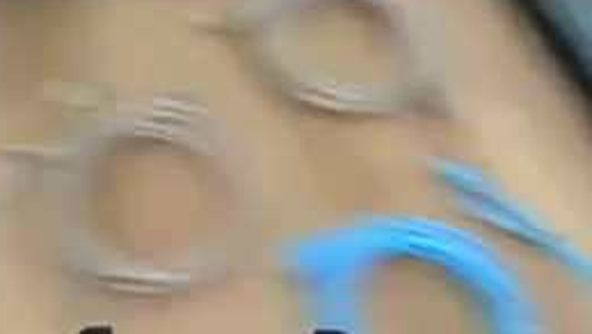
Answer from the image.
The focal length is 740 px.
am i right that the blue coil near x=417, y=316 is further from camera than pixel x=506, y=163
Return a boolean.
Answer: false
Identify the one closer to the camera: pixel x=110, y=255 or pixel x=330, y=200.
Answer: pixel x=110, y=255
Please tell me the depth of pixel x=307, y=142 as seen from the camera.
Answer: 54.0 cm
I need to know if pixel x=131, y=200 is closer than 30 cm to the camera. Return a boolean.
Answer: false
